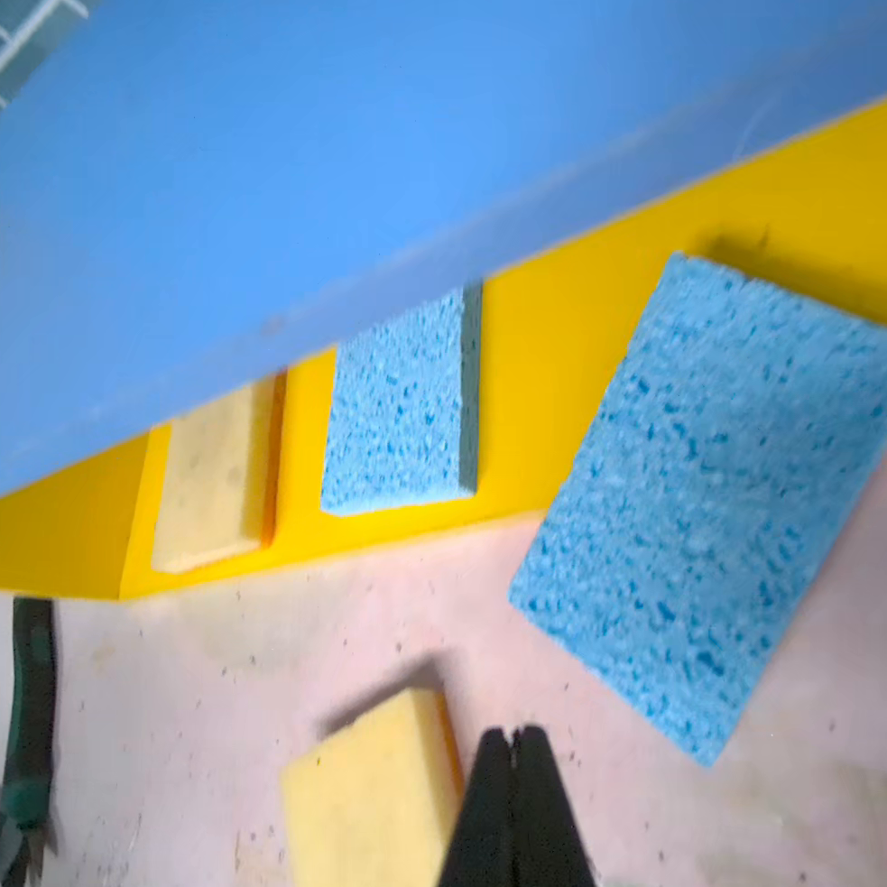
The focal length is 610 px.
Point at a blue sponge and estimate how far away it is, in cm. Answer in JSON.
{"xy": [759, 394], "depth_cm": 17.7}
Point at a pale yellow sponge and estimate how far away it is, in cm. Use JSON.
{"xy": [224, 443], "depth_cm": 30.2}
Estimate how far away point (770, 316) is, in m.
0.181
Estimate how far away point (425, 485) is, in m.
0.234
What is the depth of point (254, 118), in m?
0.138
